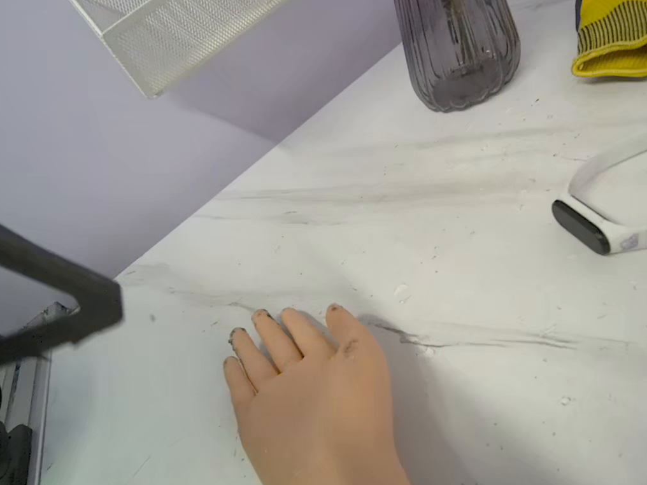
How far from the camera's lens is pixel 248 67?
1.938ft

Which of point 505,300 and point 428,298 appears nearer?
point 505,300

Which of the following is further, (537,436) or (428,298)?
(428,298)

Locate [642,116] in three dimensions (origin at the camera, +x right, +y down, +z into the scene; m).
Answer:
(0.219, -0.080, 0.280)

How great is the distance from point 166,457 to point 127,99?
0.406 m

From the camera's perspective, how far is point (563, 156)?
11.48 inches

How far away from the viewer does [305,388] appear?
0.223 metres

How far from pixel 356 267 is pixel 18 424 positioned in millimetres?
332

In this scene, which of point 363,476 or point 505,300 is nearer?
point 363,476

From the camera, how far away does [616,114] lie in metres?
0.293

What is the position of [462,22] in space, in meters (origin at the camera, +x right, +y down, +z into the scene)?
(0.120, -0.173, 0.369)

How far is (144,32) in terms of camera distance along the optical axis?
393mm

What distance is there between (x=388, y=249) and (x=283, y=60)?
38.2 centimetres

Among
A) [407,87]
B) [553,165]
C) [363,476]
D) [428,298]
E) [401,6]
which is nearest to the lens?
[363,476]

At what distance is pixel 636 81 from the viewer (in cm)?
30.5

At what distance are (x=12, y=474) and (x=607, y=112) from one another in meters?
0.522

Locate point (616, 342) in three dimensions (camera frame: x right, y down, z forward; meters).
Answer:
(0.139, 0.044, 0.187)

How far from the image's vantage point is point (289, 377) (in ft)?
0.783

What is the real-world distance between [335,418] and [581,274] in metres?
0.152

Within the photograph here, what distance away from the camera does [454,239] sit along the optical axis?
29.1cm

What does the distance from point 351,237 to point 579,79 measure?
0.733 ft

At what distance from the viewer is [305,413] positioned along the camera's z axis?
0.205 m

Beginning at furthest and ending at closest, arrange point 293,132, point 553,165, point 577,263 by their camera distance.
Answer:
point 293,132
point 553,165
point 577,263
